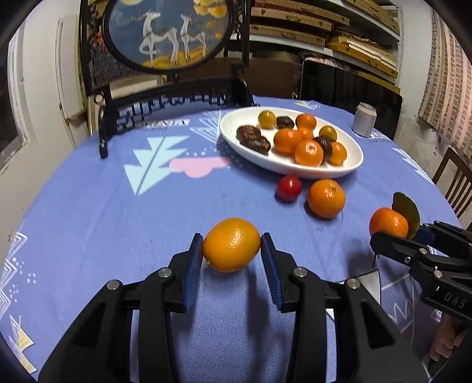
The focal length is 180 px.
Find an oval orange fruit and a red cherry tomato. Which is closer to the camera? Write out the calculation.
Oval orange fruit: pixel (327, 197), depth ≈ 17.3 cm
Red cherry tomato: pixel (289, 186), depth ≈ 19.3 cm
Depths: 17.3 < 19.3
Closer: oval orange fruit
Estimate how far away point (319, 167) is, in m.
0.25
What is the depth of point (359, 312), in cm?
4.6
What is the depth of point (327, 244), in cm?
16.3
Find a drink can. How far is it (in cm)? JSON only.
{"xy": [366, 113], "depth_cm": 35.6}
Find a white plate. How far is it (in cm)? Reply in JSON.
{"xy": [276, 162], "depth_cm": 20.2}
